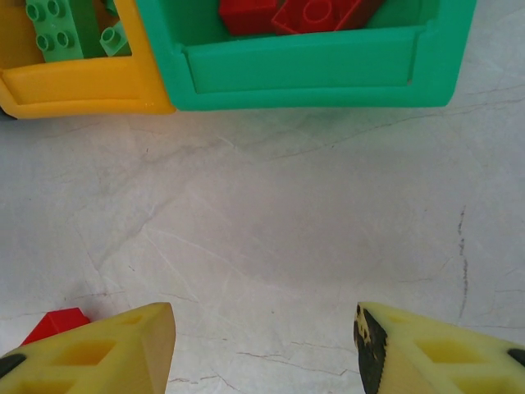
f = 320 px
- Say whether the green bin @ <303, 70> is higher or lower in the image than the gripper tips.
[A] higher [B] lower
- [A]
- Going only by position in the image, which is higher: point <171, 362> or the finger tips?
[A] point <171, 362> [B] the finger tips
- [B]
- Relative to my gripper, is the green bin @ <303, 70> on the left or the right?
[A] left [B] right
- [B]
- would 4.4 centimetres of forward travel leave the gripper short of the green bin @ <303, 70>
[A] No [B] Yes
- [B]
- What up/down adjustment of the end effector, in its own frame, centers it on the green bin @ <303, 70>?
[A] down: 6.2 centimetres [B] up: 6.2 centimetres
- [B]
